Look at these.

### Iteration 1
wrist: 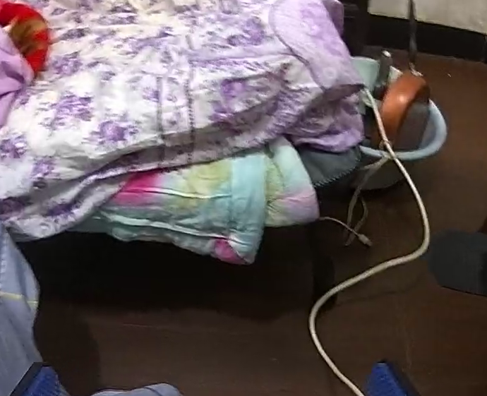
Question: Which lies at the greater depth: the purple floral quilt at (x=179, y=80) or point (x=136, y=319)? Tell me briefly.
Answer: Comparing point (x=136, y=319) and the purple floral quilt at (x=179, y=80), the more distant object is point (x=136, y=319).

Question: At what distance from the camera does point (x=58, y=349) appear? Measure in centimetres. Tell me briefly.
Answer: The camera is separated from point (x=58, y=349) by 66.1 cm.

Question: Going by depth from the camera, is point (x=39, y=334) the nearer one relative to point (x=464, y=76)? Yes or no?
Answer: Yes.


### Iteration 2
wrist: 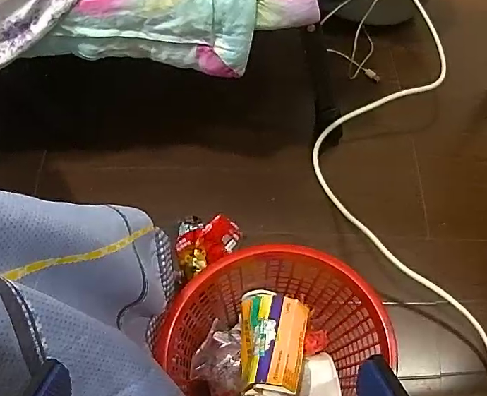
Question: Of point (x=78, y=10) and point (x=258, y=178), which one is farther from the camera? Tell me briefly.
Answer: Measured from the camera, the farther of point (x=258, y=178) and point (x=78, y=10) is point (x=258, y=178).

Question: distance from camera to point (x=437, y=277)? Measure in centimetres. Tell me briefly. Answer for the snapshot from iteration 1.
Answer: Seen from the camera, point (x=437, y=277) lies at a depth of 12.6 cm.

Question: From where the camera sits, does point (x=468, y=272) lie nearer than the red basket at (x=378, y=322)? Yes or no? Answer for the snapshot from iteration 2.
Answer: No.

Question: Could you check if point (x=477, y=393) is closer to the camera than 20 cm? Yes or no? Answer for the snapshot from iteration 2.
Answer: No.

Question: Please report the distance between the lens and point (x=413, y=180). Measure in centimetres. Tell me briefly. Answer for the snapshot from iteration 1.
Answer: The z-distance from the camera to point (x=413, y=180) is 97.4 cm.

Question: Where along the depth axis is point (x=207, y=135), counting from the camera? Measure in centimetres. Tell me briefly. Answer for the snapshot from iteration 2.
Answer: Measured from the camera, point (x=207, y=135) is 66.7 cm away.

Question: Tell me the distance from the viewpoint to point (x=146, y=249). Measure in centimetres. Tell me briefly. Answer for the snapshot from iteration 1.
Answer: The camera sees point (x=146, y=249) at a depth of 81.1 cm.

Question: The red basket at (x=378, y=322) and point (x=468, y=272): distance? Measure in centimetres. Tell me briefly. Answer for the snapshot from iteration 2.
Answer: The real-world distance between the red basket at (x=378, y=322) and point (x=468, y=272) is approximately 29.0 cm.

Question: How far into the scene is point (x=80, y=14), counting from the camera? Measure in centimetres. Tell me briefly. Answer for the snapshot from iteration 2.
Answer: From the lens, point (x=80, y=14) is about 39.6 cm away.

